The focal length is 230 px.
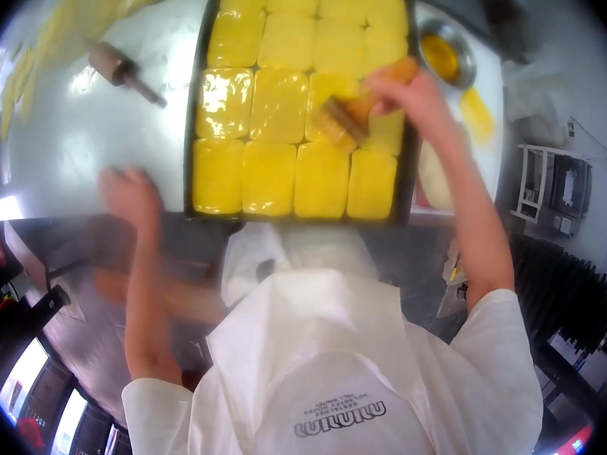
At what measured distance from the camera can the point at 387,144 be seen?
1.307 feet

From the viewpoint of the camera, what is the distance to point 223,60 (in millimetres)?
311

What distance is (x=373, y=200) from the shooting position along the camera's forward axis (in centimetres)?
43.4

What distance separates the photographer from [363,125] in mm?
344

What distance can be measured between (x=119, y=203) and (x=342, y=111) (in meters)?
0.436

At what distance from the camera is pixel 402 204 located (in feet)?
1.362

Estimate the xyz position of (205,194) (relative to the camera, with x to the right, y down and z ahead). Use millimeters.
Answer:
(-175, -58, 389)

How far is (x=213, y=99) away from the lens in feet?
1.113

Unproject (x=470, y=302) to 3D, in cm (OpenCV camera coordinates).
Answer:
(25.4, 11.6, 27.5)

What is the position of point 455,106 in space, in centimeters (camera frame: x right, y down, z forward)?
(40.9, -32.4, 46.7)

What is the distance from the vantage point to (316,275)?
12.25 inches

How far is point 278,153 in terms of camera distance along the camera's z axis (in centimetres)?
38.9

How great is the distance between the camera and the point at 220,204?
1.315 ft
